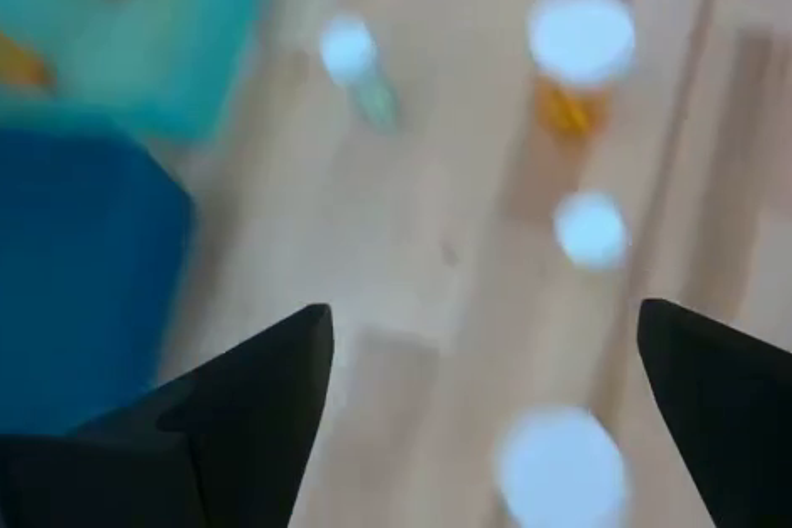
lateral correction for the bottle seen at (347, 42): left
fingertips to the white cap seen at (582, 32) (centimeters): 19
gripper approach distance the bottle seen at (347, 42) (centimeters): 19
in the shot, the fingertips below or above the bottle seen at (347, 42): below
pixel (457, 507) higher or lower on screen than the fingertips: lower
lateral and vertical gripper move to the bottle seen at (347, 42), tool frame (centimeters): left by 5, up by 5
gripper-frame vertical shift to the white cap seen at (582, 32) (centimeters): up by 6
